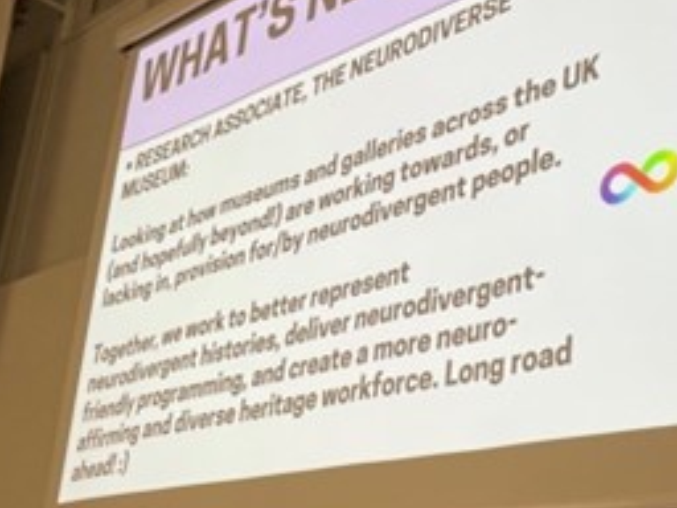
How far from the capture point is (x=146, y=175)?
419 centimetres

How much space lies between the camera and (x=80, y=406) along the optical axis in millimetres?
4031

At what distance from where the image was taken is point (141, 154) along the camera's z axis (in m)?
4.28

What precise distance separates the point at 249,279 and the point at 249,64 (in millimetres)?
774

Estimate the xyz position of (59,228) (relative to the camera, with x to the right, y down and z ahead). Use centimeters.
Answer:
(-110, -10, 509)

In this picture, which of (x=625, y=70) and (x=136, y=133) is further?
(x=136, y=133)

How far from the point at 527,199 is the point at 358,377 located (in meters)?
0.60

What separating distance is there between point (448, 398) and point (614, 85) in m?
0.77

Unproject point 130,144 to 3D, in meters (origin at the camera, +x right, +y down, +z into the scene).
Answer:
(-0.70, -0.37, 4.36)

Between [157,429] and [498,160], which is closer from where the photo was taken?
[498,160]

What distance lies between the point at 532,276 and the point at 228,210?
1.24 metres

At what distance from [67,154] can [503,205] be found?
279cm

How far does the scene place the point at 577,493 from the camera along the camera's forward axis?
2544 mm

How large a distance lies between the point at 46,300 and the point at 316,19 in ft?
5.41

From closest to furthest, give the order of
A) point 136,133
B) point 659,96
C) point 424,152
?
point 659,96 < point 424,152 < point 136,133

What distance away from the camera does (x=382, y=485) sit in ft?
9.58

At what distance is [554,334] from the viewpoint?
265 centimetres

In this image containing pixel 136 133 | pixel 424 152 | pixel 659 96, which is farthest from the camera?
pixel 136 133

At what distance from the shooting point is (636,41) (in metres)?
2.74

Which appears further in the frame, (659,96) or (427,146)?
(427,146)

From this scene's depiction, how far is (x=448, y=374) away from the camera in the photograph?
9.30 ft

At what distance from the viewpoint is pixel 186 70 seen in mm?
4260

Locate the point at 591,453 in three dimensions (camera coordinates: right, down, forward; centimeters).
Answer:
(51, 40, 253)
